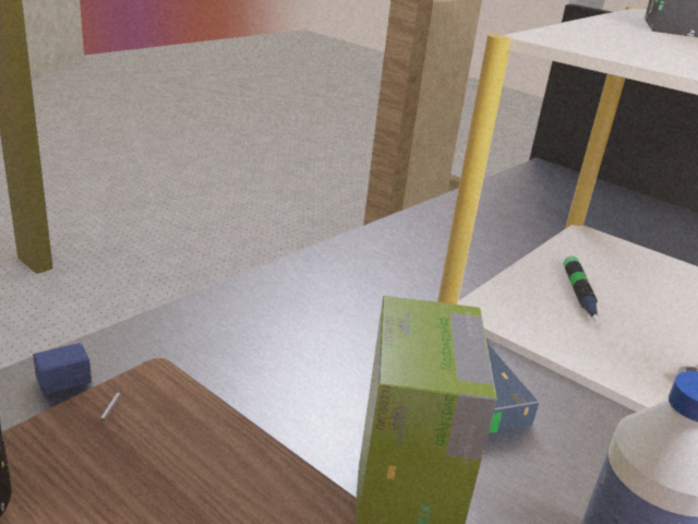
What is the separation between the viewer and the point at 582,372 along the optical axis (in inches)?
25.81

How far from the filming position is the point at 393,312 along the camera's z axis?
0.44m

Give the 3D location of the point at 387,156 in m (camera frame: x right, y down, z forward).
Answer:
(0.110, -0.300, 2.042)

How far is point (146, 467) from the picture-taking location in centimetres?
51.1

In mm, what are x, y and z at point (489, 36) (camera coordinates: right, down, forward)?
(116, -186, 594)

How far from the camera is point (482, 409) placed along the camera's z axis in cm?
38.4

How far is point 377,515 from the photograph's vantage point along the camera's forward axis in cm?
42.7

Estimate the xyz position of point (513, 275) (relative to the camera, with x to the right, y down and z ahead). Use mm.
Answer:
(183, 15, 804)

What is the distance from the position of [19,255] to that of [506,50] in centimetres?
228.4

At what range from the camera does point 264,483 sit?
1.676 ft

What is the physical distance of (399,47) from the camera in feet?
6.24

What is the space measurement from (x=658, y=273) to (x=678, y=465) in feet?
1.60

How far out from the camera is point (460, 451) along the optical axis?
0.40 meters

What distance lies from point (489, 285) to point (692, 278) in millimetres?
252

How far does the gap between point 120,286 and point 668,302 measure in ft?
6.46

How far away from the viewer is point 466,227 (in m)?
0.67

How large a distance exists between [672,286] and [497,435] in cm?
35.7
